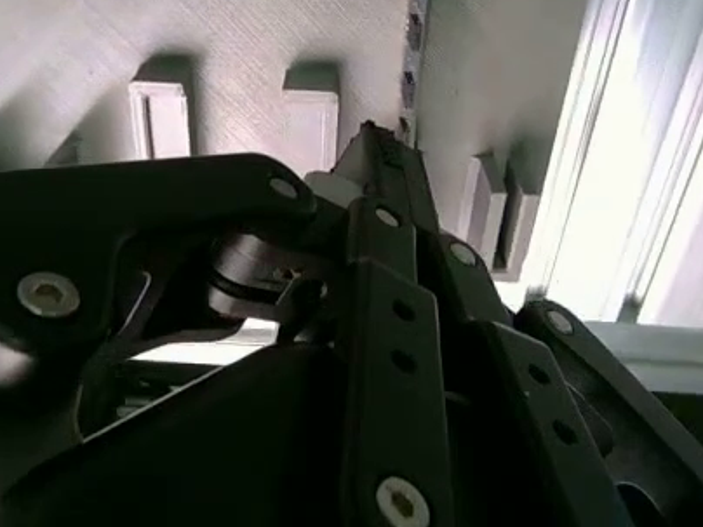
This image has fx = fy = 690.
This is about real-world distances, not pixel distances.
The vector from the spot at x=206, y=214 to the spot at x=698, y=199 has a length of two hundred eight millimetres.
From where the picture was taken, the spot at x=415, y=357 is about eighty-nine millimetres away.
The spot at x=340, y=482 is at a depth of sixty-eight millimetres.
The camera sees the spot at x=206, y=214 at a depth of one hundred millimetres.
